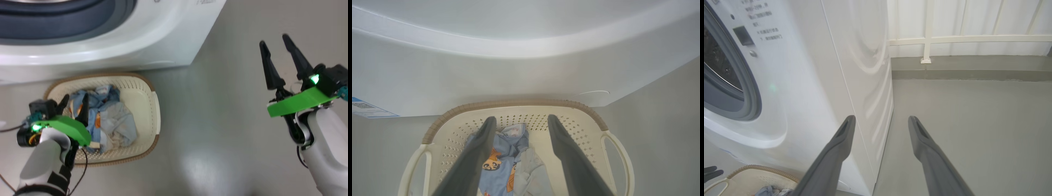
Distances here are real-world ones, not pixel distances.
range the spot at (392, 7) to the spot at (488, 28): 8.5 centimetres
range to the spot at (497, 8): 11.7 centimetres
the spot at (574, 13) distance to camera: 12.1 centimetres
lens-to-spot at (571, 12) distance: 12.1 centimetres
